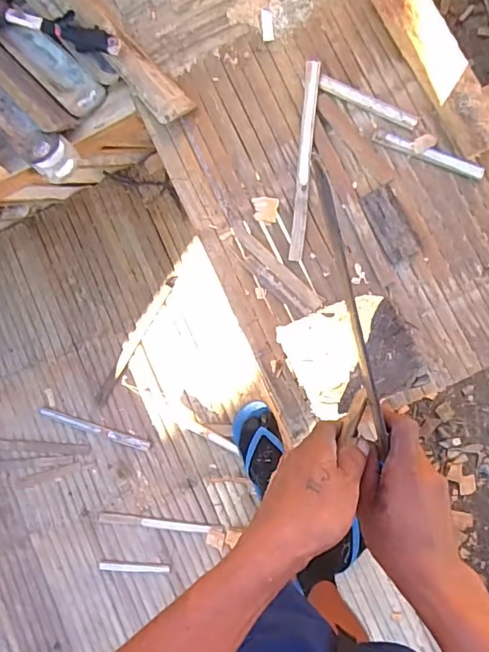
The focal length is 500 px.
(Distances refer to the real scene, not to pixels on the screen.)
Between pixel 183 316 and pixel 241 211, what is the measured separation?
0.508 metres

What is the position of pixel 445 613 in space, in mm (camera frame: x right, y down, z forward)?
(141, 202, 338)

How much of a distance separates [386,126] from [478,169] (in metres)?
0.154

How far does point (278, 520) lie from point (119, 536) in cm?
103.6

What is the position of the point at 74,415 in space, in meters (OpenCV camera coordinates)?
(-0.438, 0.231, 1.278)

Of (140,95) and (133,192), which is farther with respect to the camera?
(133,192)

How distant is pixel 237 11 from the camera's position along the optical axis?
2.815ft

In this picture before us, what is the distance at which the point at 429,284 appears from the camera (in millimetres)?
747

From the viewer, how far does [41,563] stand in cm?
122.8

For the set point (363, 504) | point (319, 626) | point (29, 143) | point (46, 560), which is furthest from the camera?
point (46, 560)

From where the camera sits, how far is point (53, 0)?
2.882 ft

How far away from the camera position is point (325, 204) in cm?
78.4

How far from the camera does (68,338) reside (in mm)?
1304

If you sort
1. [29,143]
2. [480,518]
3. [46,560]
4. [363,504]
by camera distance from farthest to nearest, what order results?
1. [480,518]
2. [46,560]
3. [29,143]
4. [363,504]

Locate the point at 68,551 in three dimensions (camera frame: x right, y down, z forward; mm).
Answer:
(-439, 563, 1224)

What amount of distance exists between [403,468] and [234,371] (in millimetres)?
861

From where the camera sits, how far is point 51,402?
129.3 centimetres

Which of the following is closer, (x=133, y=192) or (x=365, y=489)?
(x=365, y=489)

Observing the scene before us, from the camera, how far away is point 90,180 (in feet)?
4.309

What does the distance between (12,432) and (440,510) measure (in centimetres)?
118.1

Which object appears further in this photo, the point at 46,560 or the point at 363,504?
the point at 46,560

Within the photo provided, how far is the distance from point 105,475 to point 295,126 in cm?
91.8

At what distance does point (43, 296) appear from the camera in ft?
4.365
